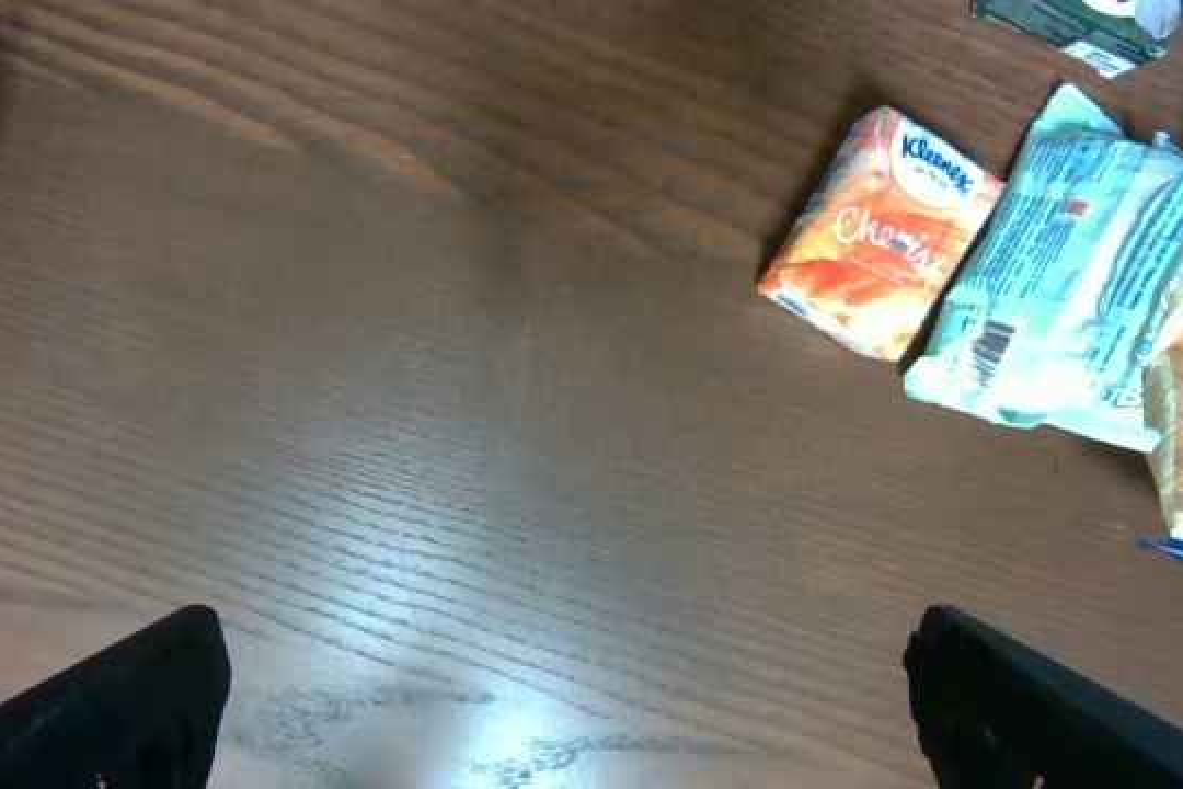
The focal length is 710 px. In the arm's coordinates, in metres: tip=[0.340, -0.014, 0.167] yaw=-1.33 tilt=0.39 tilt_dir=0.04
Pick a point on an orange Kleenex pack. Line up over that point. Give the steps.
Orange Kleenex pack: pixel (903, 200)
Spot straight below the gripper: (519, 453)
Error right in the image ≈ 0.128 m
Error up in the image ≈ 0.091 m
Image right, in the arm's axes = (cos(yaw), sin(yaw)) = (cos(-1.33), sin(-1.33)) = (0.238, -0.971)
Image up, in the arm's axes = (-sin(yaw), cos(yaw)) = (0.971, 0.238)
Move = error right × image right + error up × image up = 0.128 × (0.238, -0.971) + 0.091 × (0.971, 0.238) = (0.119, -0.103) m
New position = tip + move = (0.340, -0.014) + (0.119, -0.103) = (0.459, -0.117) m
Distance to move = √(0.119² + (-0.103)²) = 0.157 m
Lined up before moving (within 0.02 m)? 0.157 ≥ 0.02, so no
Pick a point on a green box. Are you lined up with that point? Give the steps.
Green box: pixel (1113, 33)
Spot straight below the gripper: (519, 453)
Error right in the image ≈ 0.208 m
Error up in the image ≈ 0.153 m
Image right, in the arm's axes = (cos(yaw), sin(yaw)) = (cos(-1.33), sin(-1.33)) = (0.238, -0.971)
Image up, in the arm's axes = (-sin(yaw), cos(yaw)) = (0.971, 0.238)
Move = error right × image right + error up × image up = 0.208 × (0.238, -0.971) + 0.153 × (0.971, 0.238) = (0.198, -0.166) m
New position = tip + move = (0.340, -0.014) + (0.198, -0.166) = (0.538, -0.180) m
Distance to move = √(0.198² + (-0.166)²) = 0.258 m
Lined up (within 0.02 m)? 0.258 ≥ 0.02, so no
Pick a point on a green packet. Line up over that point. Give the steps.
Green packet: pixel (1113, 220)
Spot straight below the gripper: (519, 453)
Error right in the image ≈ 0.201 m
Error up in the image ≈ 0.085 m
Image right, in the arm's axes = (cos(yaw), sin(yaw)) = (cos(-1.33), sin(-1.33)) = (0.238, -0.971)
Image up, in the arm's axes = (-sin(yaw), cos(yaw)) = (0.971, 0.238)
Move = error right × image right + error up × image up = 0.201 × (0.238, -0.971) + 0.085 × (0.971, 0.238) = (0.130, -0.175) m
New position = tip + move = (0.340, -0.014) + (0.130, -0.175) = (0.470, -0.189) m
Distance to move = √(0.130² + (-0.175)²) = 0.218 m
Lined up before moving (within 0.02 m)? 0.218 ≥ 0.02, so no
